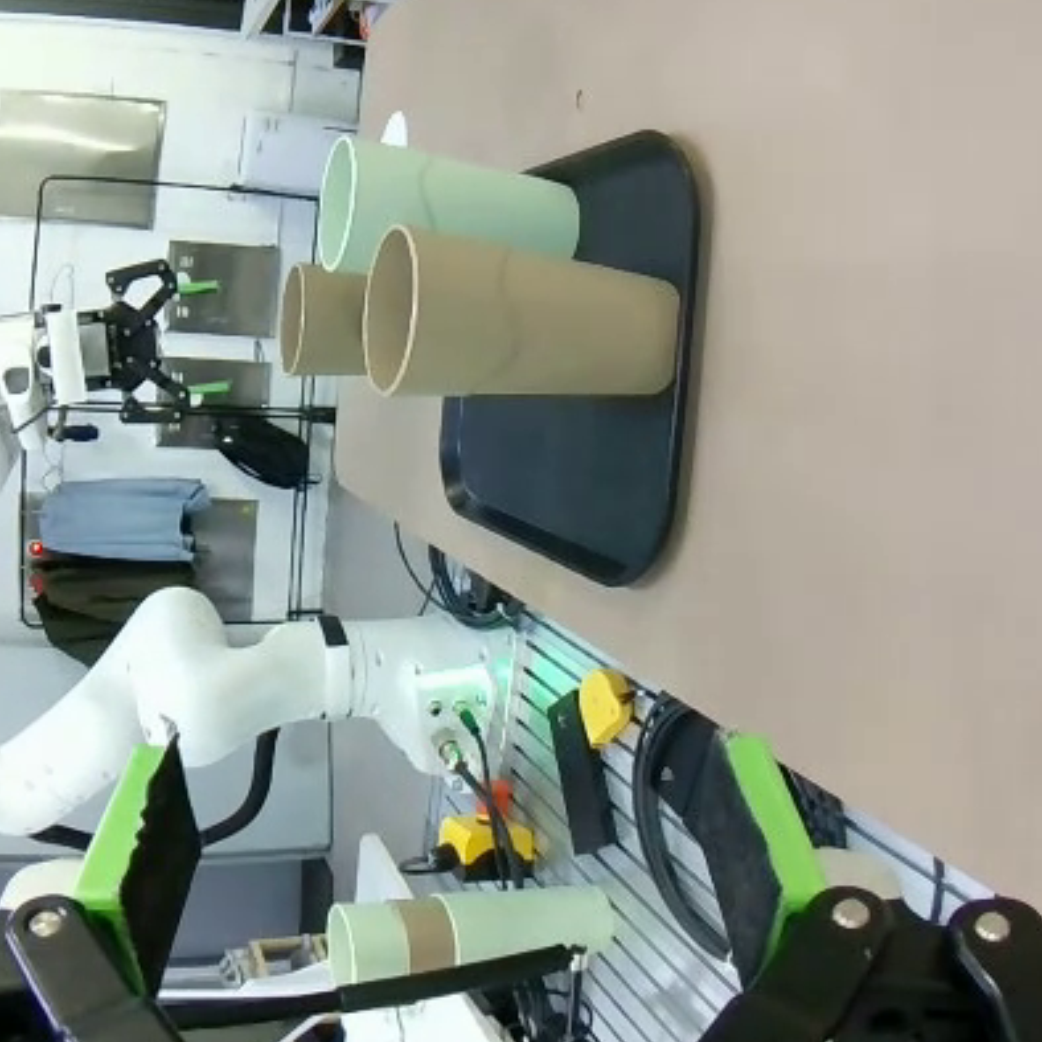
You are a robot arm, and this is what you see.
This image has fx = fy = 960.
**would the tan cup at (x=466, y=316) be more than 2 in across
(Y/N)**
Y

**Tell me how far into the scene the tan cup at (x=466, y=316) sits, measured from the camera. A rough figure will do.**
17 in

**Please, the length of the tan cup at (x=466, y=316)? A rough figure will do.**
7 in

